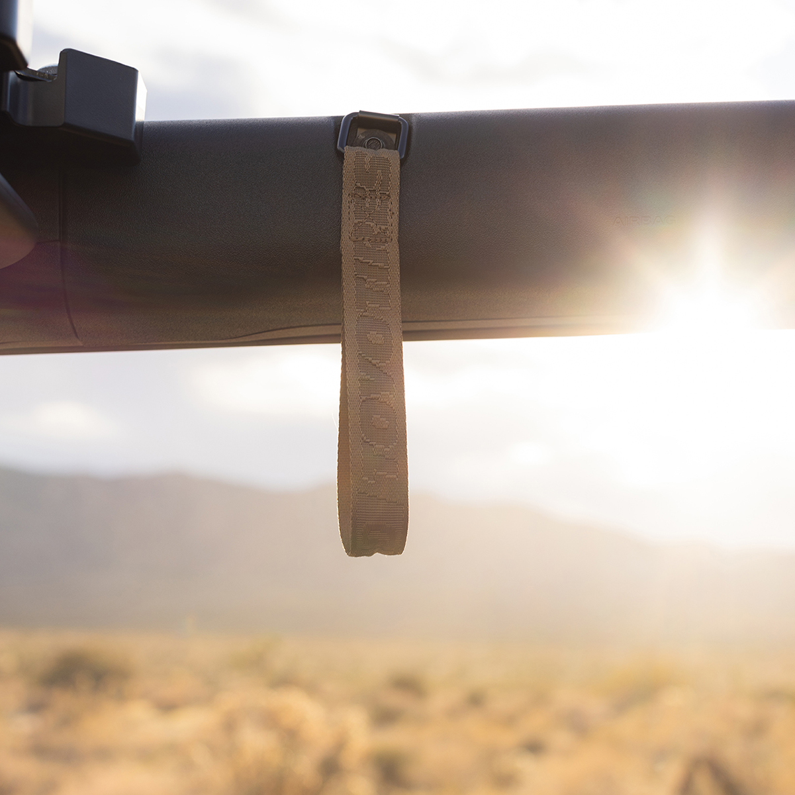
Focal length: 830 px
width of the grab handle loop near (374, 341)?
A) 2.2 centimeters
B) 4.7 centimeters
A
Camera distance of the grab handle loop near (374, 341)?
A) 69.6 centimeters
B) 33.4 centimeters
B
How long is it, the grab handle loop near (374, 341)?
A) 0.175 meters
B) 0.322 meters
A
